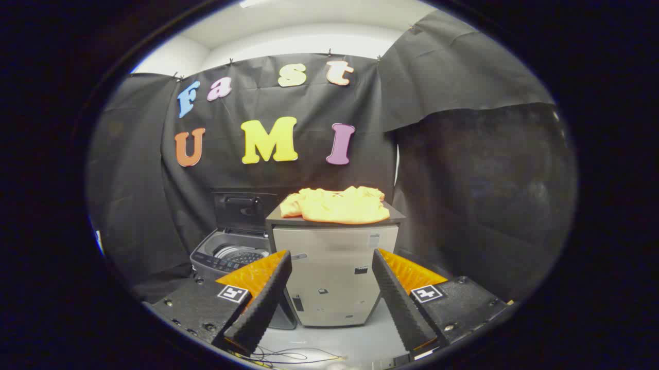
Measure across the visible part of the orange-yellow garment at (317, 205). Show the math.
Real size ≈ 30.5 cm
Edge pixels: (278, 205), (384, 205)
Size in the image = 384 - 278 = 106 px
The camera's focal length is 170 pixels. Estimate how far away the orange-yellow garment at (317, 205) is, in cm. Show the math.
Depth = focal length × real size / size in the image = 170 × 30.5 / 106 = 48.9 cm
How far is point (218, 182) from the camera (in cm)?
93.4
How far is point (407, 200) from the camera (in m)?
0.894
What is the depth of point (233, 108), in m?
0.842
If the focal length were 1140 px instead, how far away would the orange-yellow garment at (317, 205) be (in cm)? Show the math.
Depth = focal length × real size / size in the image = 1140 × 30.5 / 106 = 328.0 cm
